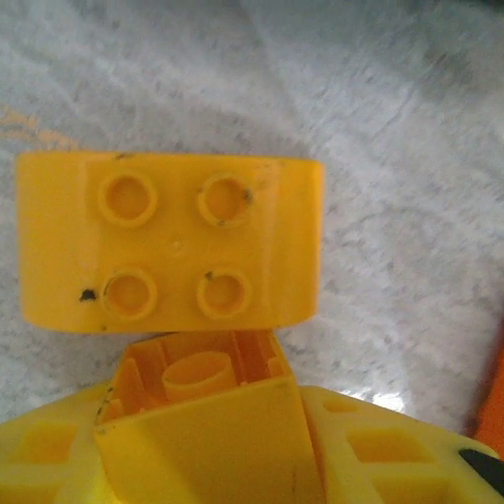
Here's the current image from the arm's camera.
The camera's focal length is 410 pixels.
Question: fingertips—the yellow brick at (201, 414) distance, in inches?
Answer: The fingertips are 1.2 in from the yellow brick at (201, 414).

